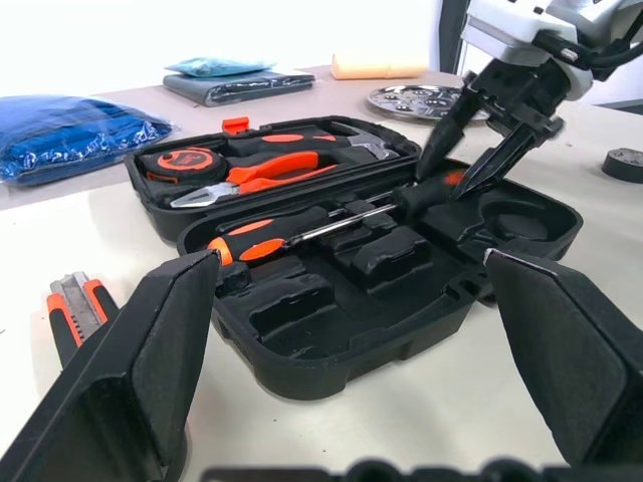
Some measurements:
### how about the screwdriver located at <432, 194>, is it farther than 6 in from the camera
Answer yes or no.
yes

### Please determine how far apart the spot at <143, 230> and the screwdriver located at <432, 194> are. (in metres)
0.208 m

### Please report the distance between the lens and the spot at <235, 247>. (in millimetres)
230 mm

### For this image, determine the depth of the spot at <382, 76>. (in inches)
30.2 in

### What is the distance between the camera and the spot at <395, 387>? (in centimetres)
17.7 cm

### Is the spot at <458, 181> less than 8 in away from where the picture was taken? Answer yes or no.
no

